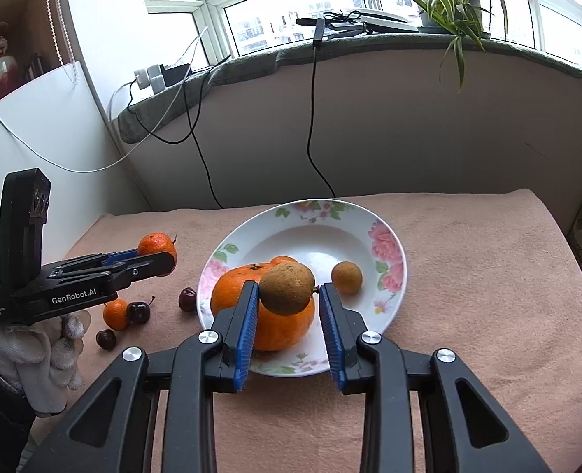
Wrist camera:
Input: What's the length of the vector from the brown longan @ (287, 290) to the small mandarin @ (116, 314)? (in inches) Roughly is fine. Spell it out.
Output: nine inches
Input: Depth check: which is nearer the camera, the plate @ (392, 294) or the small mandarin @ (116, 314)?
Output: the plate
Input: Depth to point (95, 211), please. (in inches) Roughly is fine. Spell it out.
Output: eighteen inches
Input: How far does the plate @ (392, 294) sit from point (422, 104)? (in inches) Roughly is fine. Spell it out.
Output: thirteen inches
